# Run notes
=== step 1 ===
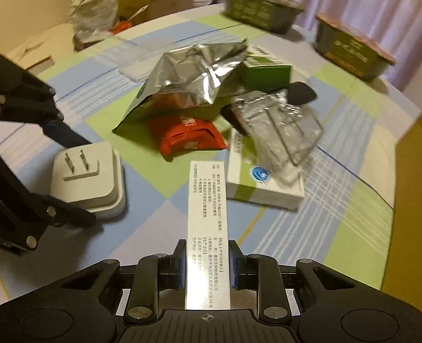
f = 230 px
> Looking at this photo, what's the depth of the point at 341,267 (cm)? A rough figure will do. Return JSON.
{"answer_cm": 17}
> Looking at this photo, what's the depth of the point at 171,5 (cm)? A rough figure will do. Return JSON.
{"answer_cm": 102}
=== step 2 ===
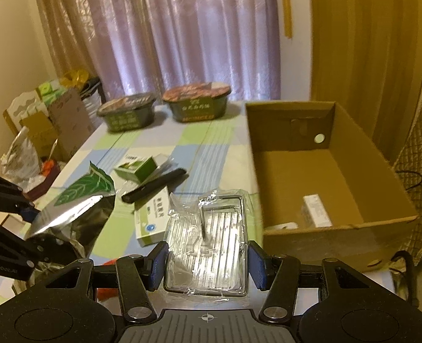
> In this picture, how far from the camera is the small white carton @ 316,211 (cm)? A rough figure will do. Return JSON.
{"answer_cm": 34}
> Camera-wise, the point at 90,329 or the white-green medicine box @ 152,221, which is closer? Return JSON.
{"answer": "point at 90,329"}
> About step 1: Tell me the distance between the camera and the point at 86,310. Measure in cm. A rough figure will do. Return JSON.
{"answer_cm": 5}
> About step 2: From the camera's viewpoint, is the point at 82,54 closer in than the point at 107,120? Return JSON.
{"answer": false}
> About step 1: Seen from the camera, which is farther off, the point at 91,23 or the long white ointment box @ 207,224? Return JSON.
{"answer": "point at 91,23"}
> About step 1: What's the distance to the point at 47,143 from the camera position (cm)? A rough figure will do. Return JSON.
{"answer_cm": 20}
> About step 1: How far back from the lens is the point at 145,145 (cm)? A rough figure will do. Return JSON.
{"answer_cm": 22}
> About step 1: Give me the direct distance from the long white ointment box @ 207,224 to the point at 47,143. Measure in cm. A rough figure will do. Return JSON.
{"answer_cm": 20}
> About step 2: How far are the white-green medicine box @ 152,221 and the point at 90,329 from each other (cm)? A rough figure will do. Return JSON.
{"answer_cm": 36}
